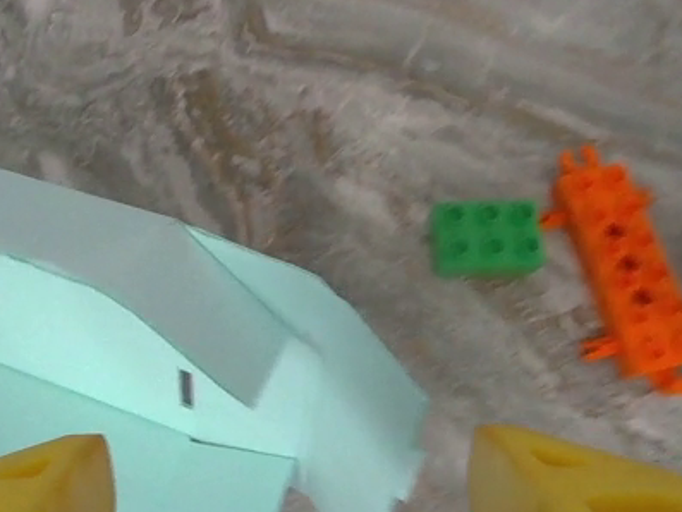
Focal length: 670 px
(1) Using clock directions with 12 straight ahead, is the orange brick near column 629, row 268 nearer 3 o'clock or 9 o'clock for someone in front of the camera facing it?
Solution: 9 o'clock
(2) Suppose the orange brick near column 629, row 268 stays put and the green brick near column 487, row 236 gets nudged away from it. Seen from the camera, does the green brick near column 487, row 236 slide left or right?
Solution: left
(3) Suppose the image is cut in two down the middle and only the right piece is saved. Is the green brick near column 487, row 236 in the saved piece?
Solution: yes
